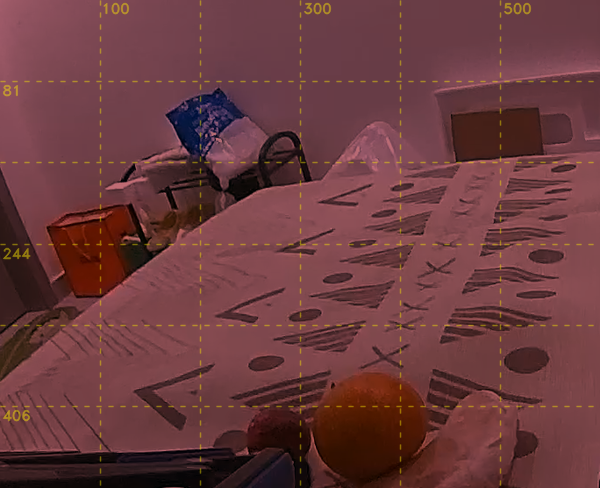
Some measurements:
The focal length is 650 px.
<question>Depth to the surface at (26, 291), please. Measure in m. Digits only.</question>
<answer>2.73</answer>
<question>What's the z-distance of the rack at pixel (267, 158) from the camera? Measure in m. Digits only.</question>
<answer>1.96</answer>
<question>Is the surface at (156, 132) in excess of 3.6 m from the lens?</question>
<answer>no</answer>
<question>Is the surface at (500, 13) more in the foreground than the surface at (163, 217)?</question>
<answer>yes</answer>
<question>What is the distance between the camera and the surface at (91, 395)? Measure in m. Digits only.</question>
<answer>0.35</answer>
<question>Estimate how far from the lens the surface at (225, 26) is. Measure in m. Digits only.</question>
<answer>1.96</answer>
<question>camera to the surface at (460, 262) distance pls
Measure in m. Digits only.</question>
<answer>0.36</answer>
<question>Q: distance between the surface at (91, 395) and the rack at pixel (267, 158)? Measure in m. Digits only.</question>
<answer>1.64</answer>
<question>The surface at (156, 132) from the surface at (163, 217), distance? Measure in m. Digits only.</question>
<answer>0.33</answer>
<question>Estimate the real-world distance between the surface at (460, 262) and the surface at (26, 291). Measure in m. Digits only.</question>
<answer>2.71</answer>
